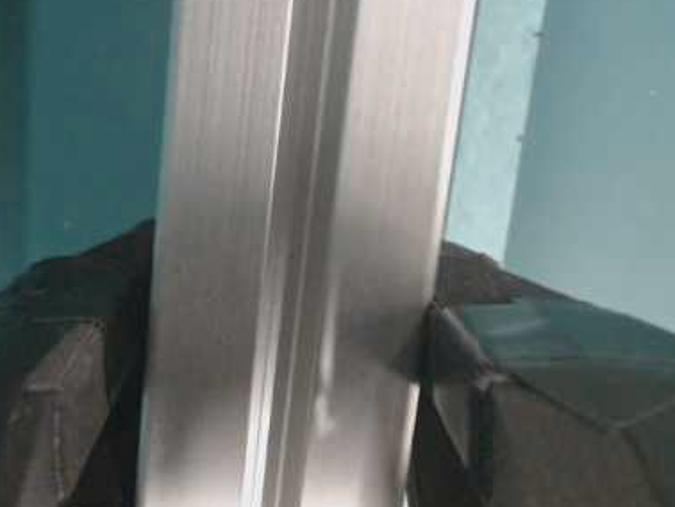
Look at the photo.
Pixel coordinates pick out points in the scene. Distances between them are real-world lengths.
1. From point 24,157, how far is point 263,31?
Point 263,31 lies at a distance from point 24,157 of about 115 mm.
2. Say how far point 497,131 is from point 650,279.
The vector from point 497,131 to point 650,279 has a length of 45 mm.
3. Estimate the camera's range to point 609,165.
Point 609,165 is at a depth of 224 mm.
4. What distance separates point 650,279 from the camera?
Relative to the camera, point 650,279 sits at a depth of 231 mm.
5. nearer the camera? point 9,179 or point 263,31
Looking at point 9,179 and point 263,31, the camera sits closer to point 263,31.
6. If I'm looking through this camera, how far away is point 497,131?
The distance from the camera to point 497,131 is 218 mm.
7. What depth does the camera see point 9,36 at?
Along the camera's viewing axis, point 9,36 is 207 mm out.
